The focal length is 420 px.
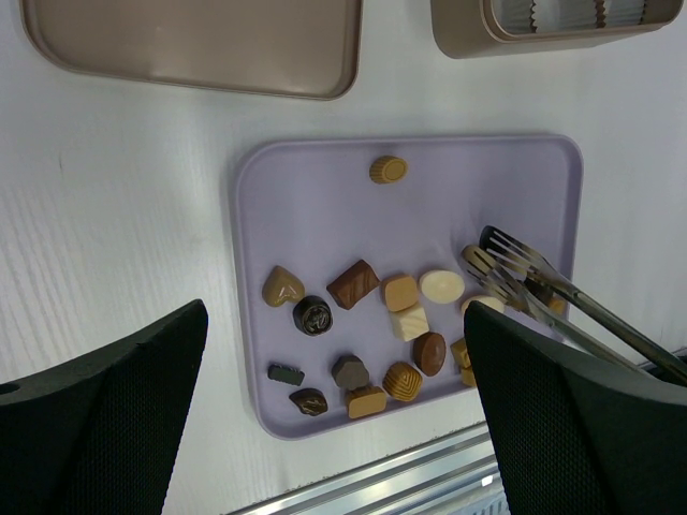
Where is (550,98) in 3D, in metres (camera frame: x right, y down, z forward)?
(0.175, -0.138, 0.356)

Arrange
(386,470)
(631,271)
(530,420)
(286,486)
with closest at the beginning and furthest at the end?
1. (530,420)
2. (286,486)
3. (386,470)
4. (631,271)

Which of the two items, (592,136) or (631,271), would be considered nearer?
(592,136)

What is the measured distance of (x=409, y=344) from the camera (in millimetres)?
354

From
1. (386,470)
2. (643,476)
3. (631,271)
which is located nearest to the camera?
(643,476)

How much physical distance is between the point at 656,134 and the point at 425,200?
0.906 feet

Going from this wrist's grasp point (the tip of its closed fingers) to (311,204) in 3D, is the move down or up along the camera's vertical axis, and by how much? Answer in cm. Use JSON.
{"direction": "up", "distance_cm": 5.7}

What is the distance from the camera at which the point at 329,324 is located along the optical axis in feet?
1.001

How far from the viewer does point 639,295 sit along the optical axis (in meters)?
0.465

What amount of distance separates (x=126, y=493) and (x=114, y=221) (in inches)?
7.72

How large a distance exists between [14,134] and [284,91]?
0.500 feet

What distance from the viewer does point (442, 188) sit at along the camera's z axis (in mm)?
332

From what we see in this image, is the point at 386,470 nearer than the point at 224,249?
No

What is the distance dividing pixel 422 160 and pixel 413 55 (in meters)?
0.075

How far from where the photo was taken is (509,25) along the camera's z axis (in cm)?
30.7

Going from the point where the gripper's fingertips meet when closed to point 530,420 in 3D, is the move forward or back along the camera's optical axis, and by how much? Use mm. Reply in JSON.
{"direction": "back", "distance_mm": 50}

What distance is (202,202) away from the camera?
0.879 ft

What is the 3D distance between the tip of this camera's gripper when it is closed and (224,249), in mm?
153

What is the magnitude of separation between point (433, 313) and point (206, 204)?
202 mm

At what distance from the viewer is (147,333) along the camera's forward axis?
0.112 meters

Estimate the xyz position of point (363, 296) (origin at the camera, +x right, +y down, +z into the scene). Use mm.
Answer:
(14, 27, 312)

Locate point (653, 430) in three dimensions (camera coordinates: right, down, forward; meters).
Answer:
(0.045, 0.025, 0.061)

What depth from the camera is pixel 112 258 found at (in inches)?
10.04

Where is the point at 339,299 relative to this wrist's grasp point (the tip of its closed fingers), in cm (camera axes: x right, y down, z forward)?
(0.0, 1.0, 15.5)

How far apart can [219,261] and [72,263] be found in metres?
0.085

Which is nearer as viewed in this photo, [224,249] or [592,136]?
[224,249]

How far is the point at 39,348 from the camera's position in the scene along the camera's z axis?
0.250 metres
